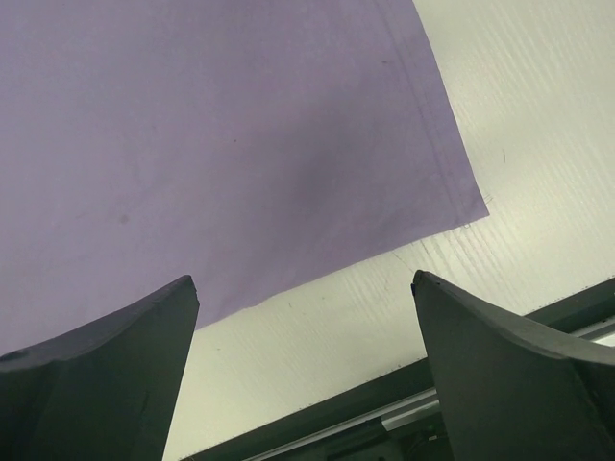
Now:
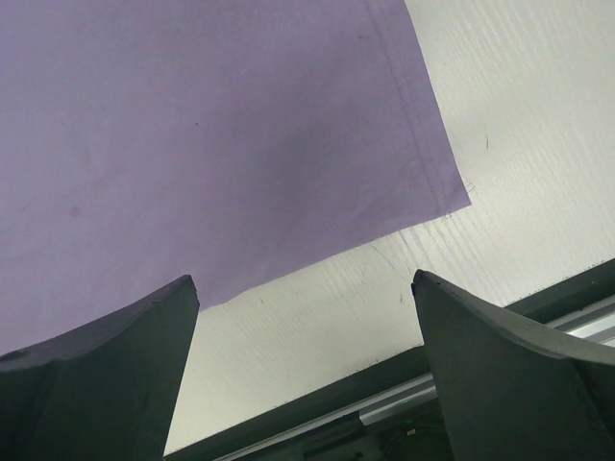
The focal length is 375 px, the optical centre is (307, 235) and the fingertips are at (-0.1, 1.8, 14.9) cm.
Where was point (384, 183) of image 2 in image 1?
[406, 195]
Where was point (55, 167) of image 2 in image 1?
[108, 179]
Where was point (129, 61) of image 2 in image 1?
[178, 85]
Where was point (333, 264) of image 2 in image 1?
[358, 271]
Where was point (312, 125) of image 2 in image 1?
[339, 141]
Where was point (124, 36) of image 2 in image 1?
[175, 64]
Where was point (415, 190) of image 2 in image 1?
[435, 202]
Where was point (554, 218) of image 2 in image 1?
[572, 229]
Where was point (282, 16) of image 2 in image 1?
[313, 45]
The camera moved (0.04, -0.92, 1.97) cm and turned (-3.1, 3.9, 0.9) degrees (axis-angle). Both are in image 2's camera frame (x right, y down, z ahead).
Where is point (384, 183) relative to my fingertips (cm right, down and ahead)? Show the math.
Match in image 1: (406, 195)
Lens distortion: small
Without the rotation = (406, 195) rotated by (3.1, -3.9, -0.9) degrees = (379, 174)
Disparity in y = 174 - 183 = -9 px, too small to triangulate
Depth by eye ≈ 24.3 cm
Right of the camera = (x - centre x) · depth / focal length = (384 - 307) · 24.3 / 375 = 5.0 cm
Down from the camera = (y - centre y) · depth / focal length = (183 - 235) · 24.3 / 375 = -3.4 cm
Offset = (right, down, depth) - fingertips = (5.0, -3.4, 24.3) - (-0.1, 1.8, 14.9) = (5.1, -5.2, 9.4) cm
Between the fingers? no
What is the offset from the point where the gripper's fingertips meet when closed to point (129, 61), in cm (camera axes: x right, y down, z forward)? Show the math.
Match in image 1: (178, 85)
Lens distortion: small
Without the rotation = (178, 85) rotated by (3.1, -3.9, -0.9) degrees = (143, 59)
Disparity in x = 143 - 129 = 14 px
Pixels from centre = 143 - 307 = -164 px
Depth = (focal length · move right - pixels from centre · move ahead) / disparity = (375 · 0.04 - (-164) · 1.97) / 14 = (15 - (-323.08)) / 14 = 338.08 / 14 = 24.1 cm
Right of the camera ≈ -11.6 cm
Down from the camera ≈ -11.3 cm
Offset = (right, down, depth) - fingertips = (-11.6, -11.3, 24.1) - (-0.1, 1.8, 14.9) = (-11.5, -13.1, 9.2) cm
Between the fingers? no
